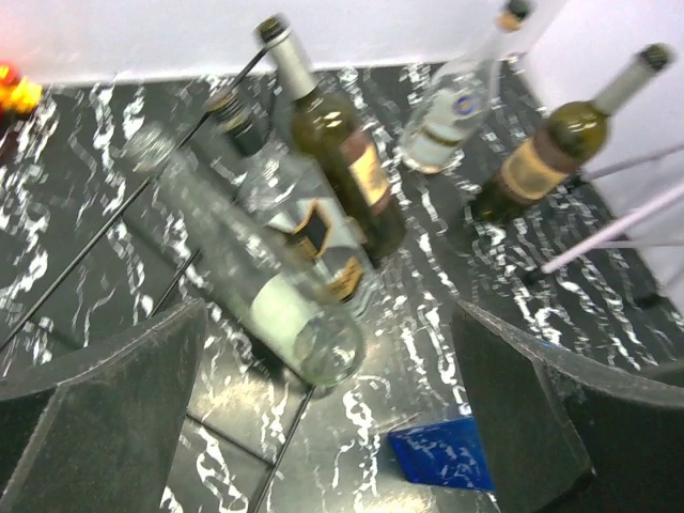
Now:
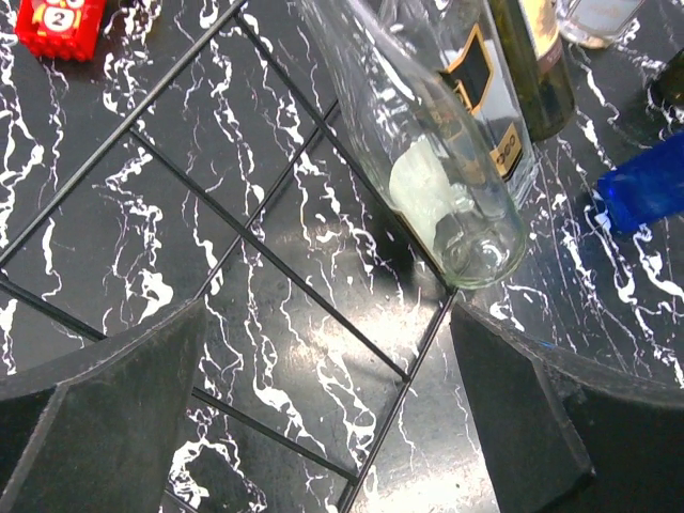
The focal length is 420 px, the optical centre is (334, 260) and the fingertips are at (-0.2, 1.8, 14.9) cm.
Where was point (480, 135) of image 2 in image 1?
[322, 274]
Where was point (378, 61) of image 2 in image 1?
[234, 236]
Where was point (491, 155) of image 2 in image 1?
[334, 286]
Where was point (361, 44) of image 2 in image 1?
[220, 225]
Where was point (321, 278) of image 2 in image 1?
[201, 381]
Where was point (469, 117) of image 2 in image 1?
[311, 263]
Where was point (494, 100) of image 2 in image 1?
[333, 246]
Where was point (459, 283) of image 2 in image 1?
[316, 381]
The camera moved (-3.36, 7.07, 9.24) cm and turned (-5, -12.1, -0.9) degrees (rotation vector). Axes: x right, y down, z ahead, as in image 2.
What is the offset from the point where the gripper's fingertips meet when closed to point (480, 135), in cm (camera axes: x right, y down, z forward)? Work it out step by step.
In image 1: (322, 274)
Lens distortion: small
Without the rotation = (322, 274) rotated by (5, 12.1, 0.9) degrees = (412, 238)
Disparity in y = 238 - 135 = 103 px
Pixels from centre = 238 - 260 = -22 px
Depth = (focal length * move down - pixels from centre * move ahead) / disparity = (420 * 7.07 - (-22) * 9.24) / 103 = (2969.4 - (-203.28)) / 103 = 3172.68 / 103 = 30.8 cm
Right of the camera = (x - centre x) * depth / focal length = (480 - 334) * 30.8 / 420 = 10.7 cm
Down from the camera = (y - centre y) * depth / focal length = (135 - 260) * 30.8 / 420 = -9.2 cm
From the fingertips = (right, down, depth) - fingertips = (10.7, -9.2, 30.8) - (-0.2, 1.8, 14.9) = (10.9, -11.0, 15.9) cm
If I closed now, would that point be between the fingertips? no
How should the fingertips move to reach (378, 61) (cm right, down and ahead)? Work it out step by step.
In image 1: (234, 236)
Lens distortion: small
Without the rotation = (234, 236) rotated by (5, 12.1, 0.9) degrees = (325, 199)
Disparity in y = 199 - 61 = 138 px
Pixels from centre = 199 - 260 = -61 px
Depth = (focal length * move down - pixels from centre * move ahead) / disparity = (420 * 7.07 - (-61) * 9.24) / 138 = (2969.4 - (-563.64)) / 138 = 3533.04 / 138 = 25.6 cm
Right of the camera = (x - centre x) * depth / focal length = (378 - 334) * 25.6 / 420 = 2.7 cm
Down from the camera = (y - centre y) * depth / focal length = (61 - 260) * 25.6 / 420 = -12.1 cm
From the fingertips = (right, down, depth) - fingertips = (2.7, -12.1, 25.6) - (-0.2, 1.8, 14.9) = (2.9, -13.9, 10.7) cm
If I closed now, would that point be between the fingertips? no
